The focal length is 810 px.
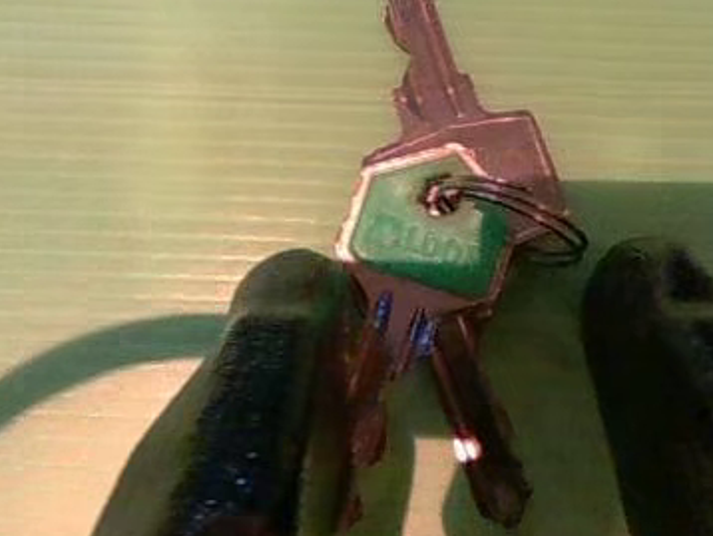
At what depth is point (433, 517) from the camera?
103 mm

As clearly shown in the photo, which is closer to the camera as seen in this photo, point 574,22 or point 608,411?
point 608,411

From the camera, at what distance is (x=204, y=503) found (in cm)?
6.1

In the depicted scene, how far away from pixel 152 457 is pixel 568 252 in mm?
60

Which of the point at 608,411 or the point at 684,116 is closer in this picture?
the point at 608,411

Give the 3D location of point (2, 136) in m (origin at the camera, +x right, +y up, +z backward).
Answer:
(-0.053, 0.020, -0.124)

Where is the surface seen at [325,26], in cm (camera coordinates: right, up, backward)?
(-0.5, 3.7, -12.2)

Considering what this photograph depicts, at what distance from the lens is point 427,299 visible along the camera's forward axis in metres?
0.099

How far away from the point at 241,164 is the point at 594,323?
56 mm

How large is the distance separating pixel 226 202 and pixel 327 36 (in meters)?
0.030

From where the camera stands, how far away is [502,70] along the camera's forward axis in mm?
116

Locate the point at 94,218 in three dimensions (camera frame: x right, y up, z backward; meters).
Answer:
(-0.038, 0.007, -0.119)

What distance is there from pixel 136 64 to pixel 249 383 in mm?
73

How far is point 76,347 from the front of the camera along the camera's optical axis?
11.3cm

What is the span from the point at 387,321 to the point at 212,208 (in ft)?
0.111

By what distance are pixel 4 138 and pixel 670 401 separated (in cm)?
10.2

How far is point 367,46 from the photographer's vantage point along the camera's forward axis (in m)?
0.121

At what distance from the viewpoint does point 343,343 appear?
8.8 cm

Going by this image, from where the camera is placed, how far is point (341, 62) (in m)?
0.121

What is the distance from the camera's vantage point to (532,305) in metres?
0.106
